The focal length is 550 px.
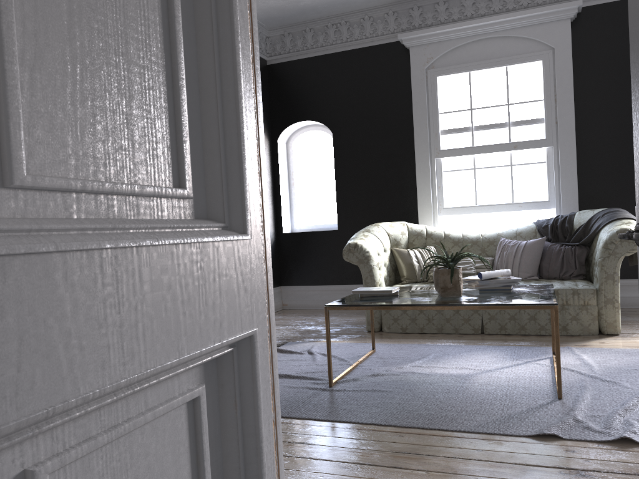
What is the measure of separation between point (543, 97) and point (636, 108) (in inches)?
205

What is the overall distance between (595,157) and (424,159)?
76.8 inches

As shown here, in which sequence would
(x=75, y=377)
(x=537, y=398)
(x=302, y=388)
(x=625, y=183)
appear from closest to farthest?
(x=75, y=377), (x=537, y=398), (x=302, y=388), (x=625, y=183)

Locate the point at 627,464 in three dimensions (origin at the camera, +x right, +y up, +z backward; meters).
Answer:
(1.30, -0.90, -2.34)

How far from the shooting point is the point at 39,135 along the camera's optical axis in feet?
1.99

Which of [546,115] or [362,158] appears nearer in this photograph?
[546,115]

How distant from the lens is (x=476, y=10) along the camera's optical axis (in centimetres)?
671

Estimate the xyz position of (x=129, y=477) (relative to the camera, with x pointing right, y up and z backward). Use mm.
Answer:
(-246, -294, -716)

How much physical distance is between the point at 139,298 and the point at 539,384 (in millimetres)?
3371

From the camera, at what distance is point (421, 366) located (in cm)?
414

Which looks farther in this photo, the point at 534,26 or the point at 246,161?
the point at 534,26

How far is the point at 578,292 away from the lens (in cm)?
498

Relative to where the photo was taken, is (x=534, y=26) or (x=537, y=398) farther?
(x=534, y=26)

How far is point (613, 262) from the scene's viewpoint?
4.85 m

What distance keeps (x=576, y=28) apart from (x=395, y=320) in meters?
4.00

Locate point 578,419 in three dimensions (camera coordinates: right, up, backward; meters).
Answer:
(1.33, -0.87, -2.84)

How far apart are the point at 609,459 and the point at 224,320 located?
2214mm

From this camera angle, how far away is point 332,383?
3.75 metres

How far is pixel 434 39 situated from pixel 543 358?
14.0 feet

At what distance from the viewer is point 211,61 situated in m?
0.91

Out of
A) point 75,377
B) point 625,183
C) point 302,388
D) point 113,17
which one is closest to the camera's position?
point 75,377

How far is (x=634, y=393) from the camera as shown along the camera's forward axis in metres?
3.23

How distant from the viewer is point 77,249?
588mm
